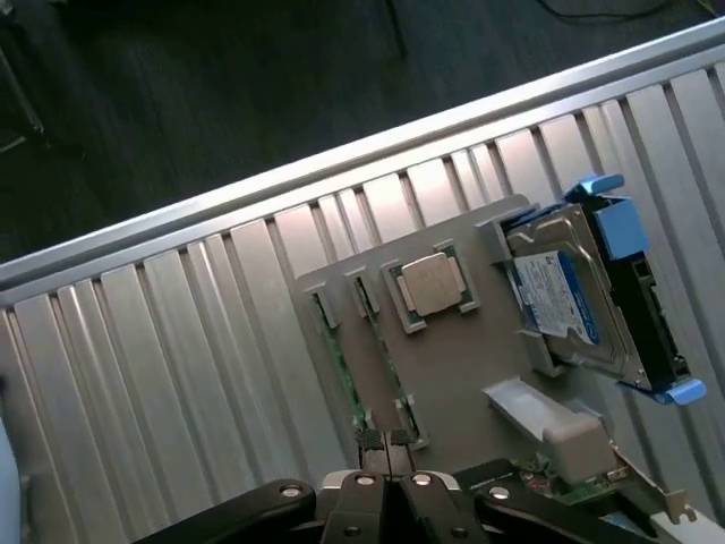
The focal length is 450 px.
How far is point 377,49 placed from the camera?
4.100 feet

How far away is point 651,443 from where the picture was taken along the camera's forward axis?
0.372 meters

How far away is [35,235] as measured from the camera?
1.217m

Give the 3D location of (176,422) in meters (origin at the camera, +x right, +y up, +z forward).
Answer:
(-0.157, -0.123, 0.376)

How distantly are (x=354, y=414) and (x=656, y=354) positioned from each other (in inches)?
8.90

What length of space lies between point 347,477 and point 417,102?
4.160 ft

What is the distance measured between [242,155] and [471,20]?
0.752 metres

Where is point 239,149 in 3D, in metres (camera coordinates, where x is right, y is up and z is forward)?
(-0.337, 0.354, 1.230)

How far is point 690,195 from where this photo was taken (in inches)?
14.93

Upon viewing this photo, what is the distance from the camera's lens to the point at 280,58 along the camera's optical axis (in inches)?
49.07

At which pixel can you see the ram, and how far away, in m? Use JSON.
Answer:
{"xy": [383, 363], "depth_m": 0.368}

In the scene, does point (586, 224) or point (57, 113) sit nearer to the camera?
point (586, 224)

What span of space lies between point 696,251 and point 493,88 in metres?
1.014

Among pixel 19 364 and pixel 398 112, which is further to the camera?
pixel 398 112

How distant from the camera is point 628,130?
0.381m

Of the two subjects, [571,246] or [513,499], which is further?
[571,246]

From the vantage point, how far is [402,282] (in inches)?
14.12

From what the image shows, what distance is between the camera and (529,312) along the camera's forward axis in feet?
1.128
